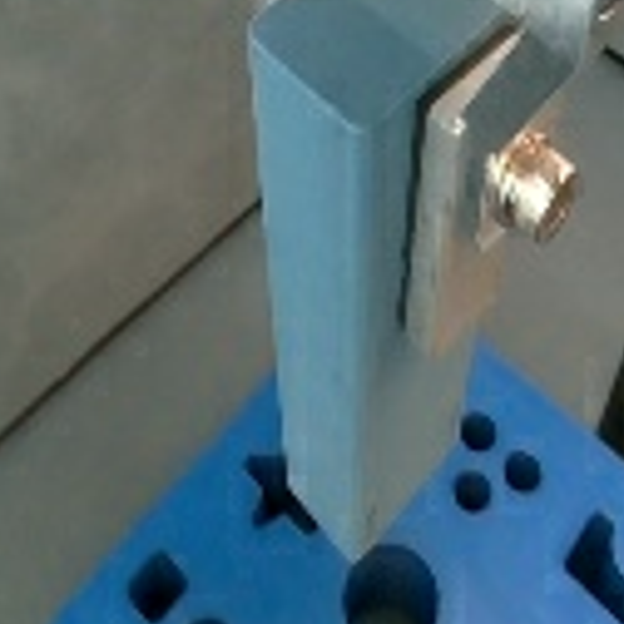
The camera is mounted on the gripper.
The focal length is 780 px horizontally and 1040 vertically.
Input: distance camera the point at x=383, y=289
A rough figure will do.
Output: 14 cm
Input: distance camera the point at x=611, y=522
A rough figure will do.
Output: 35 cm
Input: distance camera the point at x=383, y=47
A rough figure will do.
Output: 13 cm
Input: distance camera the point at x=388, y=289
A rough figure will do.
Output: 14 cm
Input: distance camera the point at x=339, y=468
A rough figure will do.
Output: 18 cm
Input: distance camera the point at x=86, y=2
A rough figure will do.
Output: 47 cm
